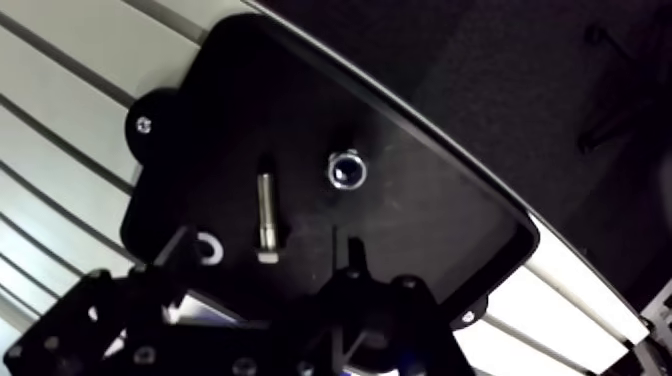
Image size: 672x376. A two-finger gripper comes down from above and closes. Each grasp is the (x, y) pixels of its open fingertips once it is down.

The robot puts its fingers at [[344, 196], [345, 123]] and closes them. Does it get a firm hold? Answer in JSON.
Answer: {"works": true}

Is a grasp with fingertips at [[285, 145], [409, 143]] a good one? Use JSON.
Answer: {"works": false, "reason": "blocked"}

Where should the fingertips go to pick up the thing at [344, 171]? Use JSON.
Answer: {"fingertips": [[306, 160], [387, 162]]}

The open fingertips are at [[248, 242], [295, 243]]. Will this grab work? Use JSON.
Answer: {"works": true}

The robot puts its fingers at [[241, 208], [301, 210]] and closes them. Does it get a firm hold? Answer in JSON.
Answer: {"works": true}

